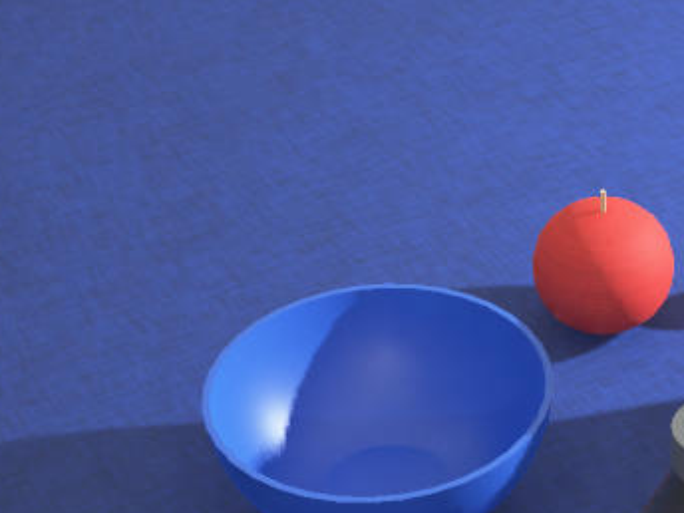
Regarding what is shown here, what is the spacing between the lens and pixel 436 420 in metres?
0.81

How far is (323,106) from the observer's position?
41.65 inches

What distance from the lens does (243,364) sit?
79.3 cm

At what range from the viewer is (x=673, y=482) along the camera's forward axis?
584mm

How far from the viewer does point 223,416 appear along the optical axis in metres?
0.77
